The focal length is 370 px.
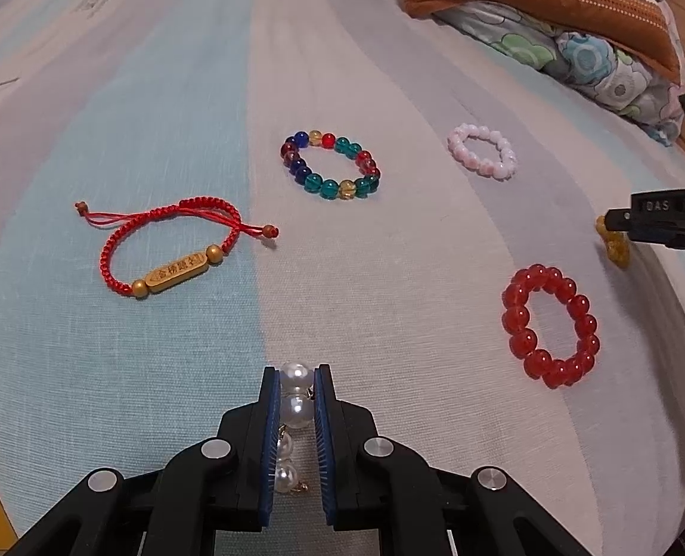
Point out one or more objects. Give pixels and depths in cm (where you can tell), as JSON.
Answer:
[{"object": "gold bar", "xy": [177, 272], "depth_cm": 14.8}, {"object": "pearl strand", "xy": [296, 408]}, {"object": "red bead bracelet", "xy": [551, 326]}, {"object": "floral pillow", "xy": [536, 3]}, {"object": "multicolour bead bracelet", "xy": [330, 166]}, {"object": "pink-white bead bracelet", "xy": [481, 149]}]

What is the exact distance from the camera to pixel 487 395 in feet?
0.504

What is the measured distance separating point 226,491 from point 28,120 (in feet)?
1.185

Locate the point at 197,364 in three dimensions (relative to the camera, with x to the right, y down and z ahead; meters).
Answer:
(-0.057, 0.034, 0.134)

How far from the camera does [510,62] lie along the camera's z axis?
59.5 centimetres

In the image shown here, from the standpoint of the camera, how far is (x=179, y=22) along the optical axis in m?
0.426

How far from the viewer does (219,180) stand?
195 millimetres

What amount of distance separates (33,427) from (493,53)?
854 mm

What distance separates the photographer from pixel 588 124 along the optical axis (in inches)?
18.06

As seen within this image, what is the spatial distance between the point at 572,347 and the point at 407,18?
726 mm

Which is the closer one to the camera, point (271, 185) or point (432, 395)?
point (432, 395)

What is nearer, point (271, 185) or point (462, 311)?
point (462, 311)

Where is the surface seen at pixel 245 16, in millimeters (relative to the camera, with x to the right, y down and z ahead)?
(-138, -421, 462)

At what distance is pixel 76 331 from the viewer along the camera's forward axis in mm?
127

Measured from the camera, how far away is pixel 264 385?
0.107 metres

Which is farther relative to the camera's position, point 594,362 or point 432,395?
point 594,362

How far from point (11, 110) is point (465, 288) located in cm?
44.7

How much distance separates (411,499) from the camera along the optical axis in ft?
0.196
